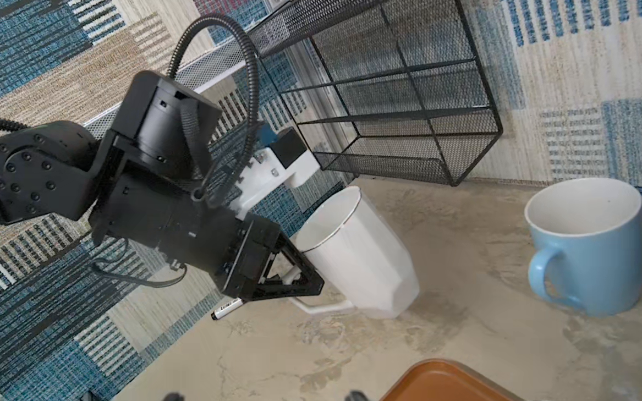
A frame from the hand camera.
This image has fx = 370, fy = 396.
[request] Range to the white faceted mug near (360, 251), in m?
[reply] 0.340 meters
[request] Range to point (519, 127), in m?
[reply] 0.601 meters
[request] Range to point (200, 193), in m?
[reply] 0.296 meters
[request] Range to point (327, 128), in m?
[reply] 0.888 meters
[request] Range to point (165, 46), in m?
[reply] 0.688 meters
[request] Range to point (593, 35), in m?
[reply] 0.478 meters
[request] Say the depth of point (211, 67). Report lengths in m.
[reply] 0.697 meters
